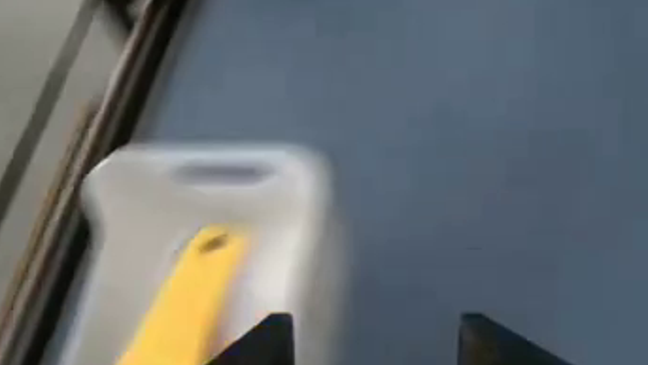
Estimate the distance that separates the point at (x=412, y=229) and the point at (x=312, y=148). Report lengths in centimetres. A rough figure will do. Use a full sentence.
distance from the point at (x=412, y=229) to the point at (x=312, y=148) is roughly 9 cm
Is distance camera to the point at (x=412, y=229) smaller than 20 cm?
No
Determine the distance from the point at (x=212, y=48) to the point at (x=255, y=208). Report lengths in centimetres. A rough figure will do. Use a full sentence.
The straight-line distance between the point at (x=212, y=48) and the point at (x=255, y=208) is 18 cm.
